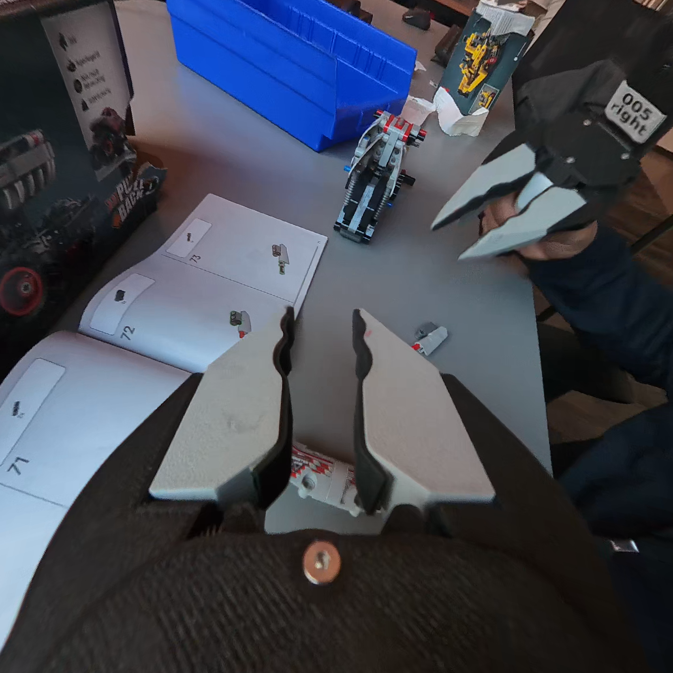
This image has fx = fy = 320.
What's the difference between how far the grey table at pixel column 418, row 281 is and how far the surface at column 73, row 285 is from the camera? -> roughly 12.9 cm
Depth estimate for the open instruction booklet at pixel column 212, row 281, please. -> roughly 25.1 cm
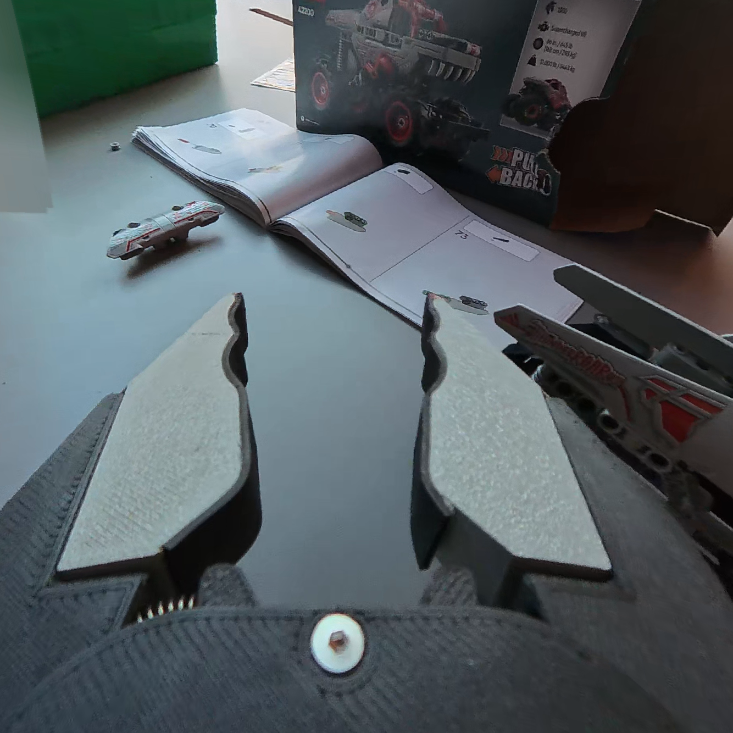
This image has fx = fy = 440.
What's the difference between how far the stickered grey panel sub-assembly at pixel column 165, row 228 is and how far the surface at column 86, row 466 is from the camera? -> roughly 20.0 cm
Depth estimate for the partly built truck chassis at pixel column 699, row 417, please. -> roughly 13.1 cm
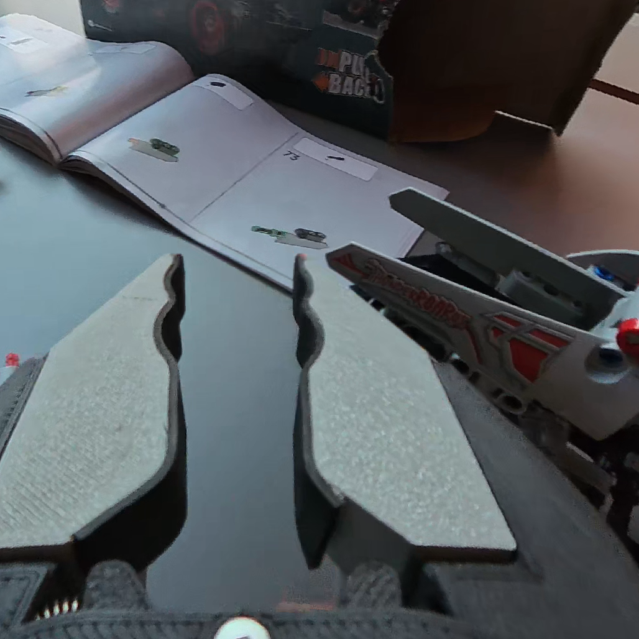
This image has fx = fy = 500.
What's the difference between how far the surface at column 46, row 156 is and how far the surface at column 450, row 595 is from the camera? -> roughly 20.4 cm
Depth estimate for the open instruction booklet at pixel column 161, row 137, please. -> roughly 27.7 cm
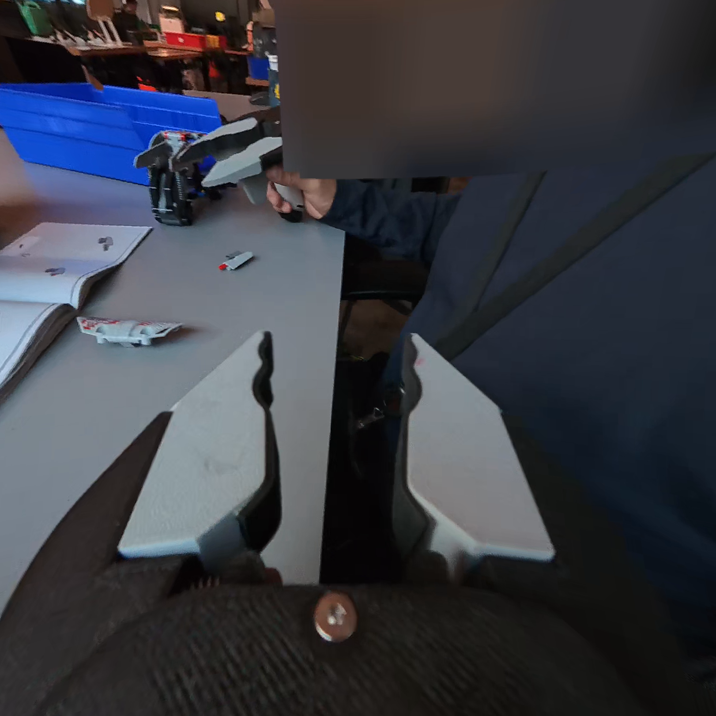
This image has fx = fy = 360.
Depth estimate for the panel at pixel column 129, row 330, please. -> roughly 26.0 cm
